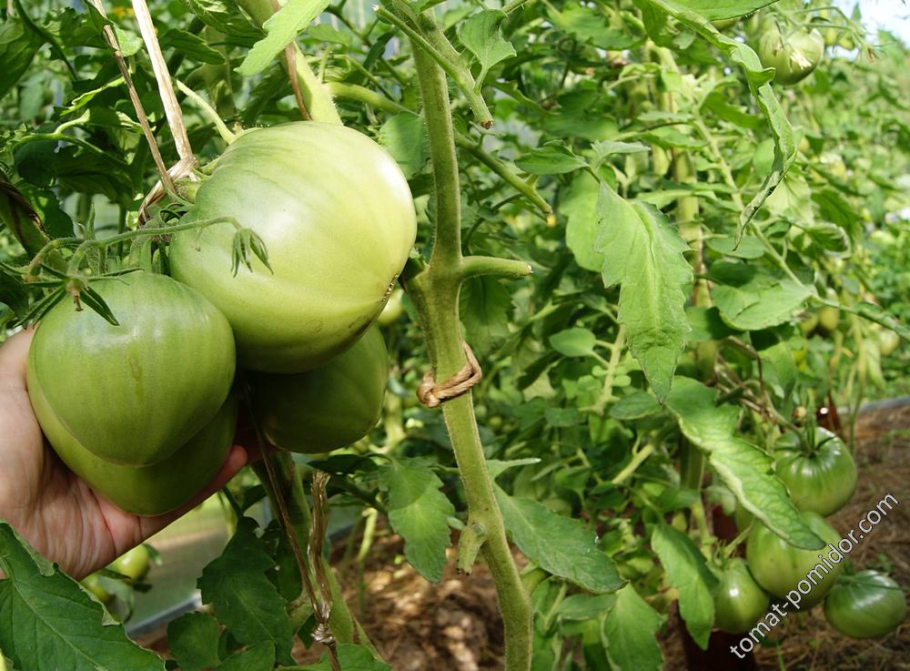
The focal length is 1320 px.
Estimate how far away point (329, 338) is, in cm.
53.2
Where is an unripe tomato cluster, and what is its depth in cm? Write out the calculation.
Location: (200, 313)
Opposite edges: (75, 472), (397, 168)
Span in pixels = √((397 - 75)² + (472 - 168)²) = 443 px
Physical span ≈ 17.4 cm
Distance = focal length · physical span / span in pixels = 1320 · 17.4 / 443 = 51.8 cm
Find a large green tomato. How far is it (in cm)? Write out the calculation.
Location: (303, 238)
Opposite edges: (254, 369), (341, 127)
Span in pixels = √((341 - 254)² + (369 - 127)²) = 257 px
Physical span ≈ 10.2 cm
Distance = focal length · physical span / span in pixels = 1320 · 10.2 / 257 = 52.4 cm
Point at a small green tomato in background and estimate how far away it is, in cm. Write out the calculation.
Location: (739, 599)
Opposite edges: (738, 633), (739, 558)
Span in pixels = √((739 - 738)² + (633 - 558)²) = 75 px
Physical span ≈ 5.2 cm
Distance = focal length · physical span / span in pixels = 1320 · 5.2 / 75 = 91.5 cm
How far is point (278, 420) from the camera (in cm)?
60.6
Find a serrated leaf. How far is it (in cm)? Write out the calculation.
Location: (646, 282)
Opposite edges: (604, 184), (668, 391)
Span in pixels = √((668 - 604)² + (391 - 184)²) = 217 px
Physical span ≈ 9.7 cm
Distance = focal length · physical span / span in pixels = 1320 · 9.7 / 217 = 59.0 cm
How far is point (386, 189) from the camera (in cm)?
53.7
